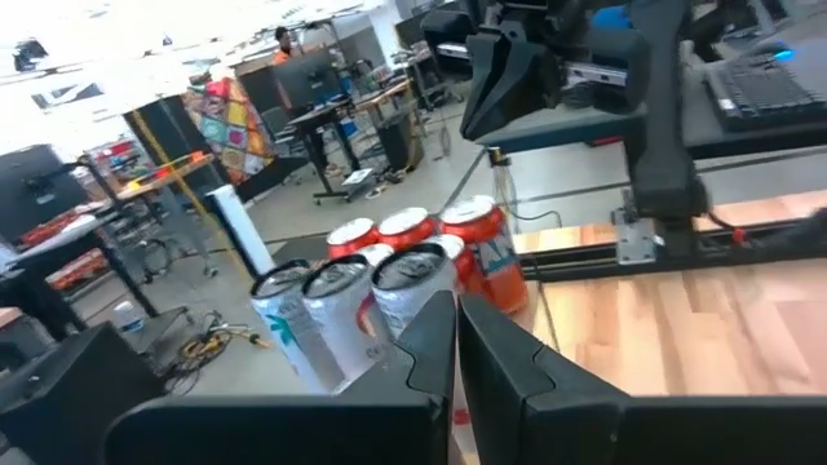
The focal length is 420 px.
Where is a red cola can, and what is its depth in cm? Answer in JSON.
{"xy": [352, 237], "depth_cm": 45.6}
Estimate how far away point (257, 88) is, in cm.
512.7
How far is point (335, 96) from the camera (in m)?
4.091
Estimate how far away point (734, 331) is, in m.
0.498
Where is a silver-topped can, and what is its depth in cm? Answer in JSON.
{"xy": [415, 273], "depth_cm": 27.0}
